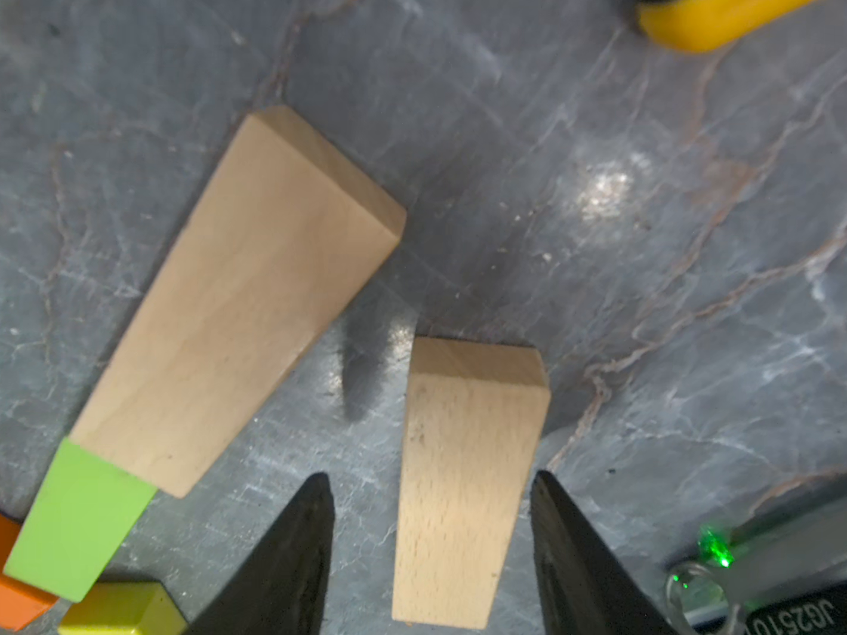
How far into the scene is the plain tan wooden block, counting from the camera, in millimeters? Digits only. 95
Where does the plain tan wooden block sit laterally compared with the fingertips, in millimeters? 7 right
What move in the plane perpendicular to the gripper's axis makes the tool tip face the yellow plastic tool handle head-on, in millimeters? 39 right, 93 up
